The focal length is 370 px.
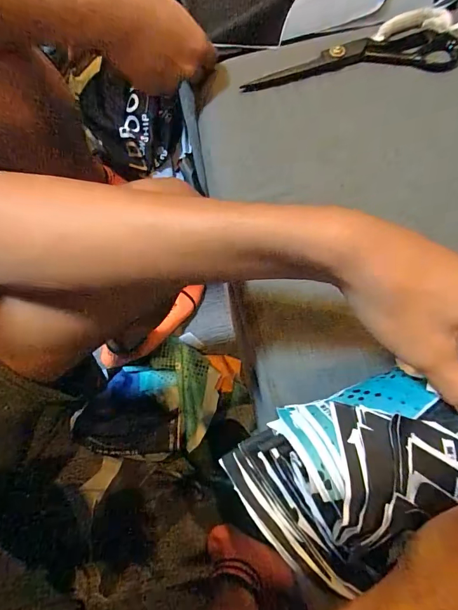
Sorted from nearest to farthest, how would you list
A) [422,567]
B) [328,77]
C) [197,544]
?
[422,567]
[328,77]
[197,544]

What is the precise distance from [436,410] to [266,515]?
0.136 metres

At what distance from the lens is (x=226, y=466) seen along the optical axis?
26.8 centimetres

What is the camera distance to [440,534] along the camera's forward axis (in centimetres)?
16.6

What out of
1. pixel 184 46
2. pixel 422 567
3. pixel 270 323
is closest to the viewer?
pixel 422 567

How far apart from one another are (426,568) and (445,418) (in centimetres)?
7.4

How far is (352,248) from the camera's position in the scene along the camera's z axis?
0.169 meters

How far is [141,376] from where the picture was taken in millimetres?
659

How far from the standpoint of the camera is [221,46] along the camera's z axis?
0.410 m

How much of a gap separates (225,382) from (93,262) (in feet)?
1.614

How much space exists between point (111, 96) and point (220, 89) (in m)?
0.354

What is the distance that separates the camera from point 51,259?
20.1cm

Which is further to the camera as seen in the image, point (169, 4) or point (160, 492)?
point (160, 492)

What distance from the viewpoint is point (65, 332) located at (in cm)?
25.9

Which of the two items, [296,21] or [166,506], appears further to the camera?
[166,506]

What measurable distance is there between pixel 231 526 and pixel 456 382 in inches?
20.66

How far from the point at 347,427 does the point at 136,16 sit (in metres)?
0.376

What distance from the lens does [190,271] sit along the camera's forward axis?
19.4 cm

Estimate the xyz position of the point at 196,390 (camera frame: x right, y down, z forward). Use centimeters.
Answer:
(-5.6, 14.8, 64.3)

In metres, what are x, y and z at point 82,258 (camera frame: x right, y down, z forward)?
(-0.080, -0.026, 0.200)

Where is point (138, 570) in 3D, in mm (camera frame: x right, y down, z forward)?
(-142, 415, 590)

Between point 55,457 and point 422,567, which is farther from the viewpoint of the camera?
point 55,457

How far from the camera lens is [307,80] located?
382mm
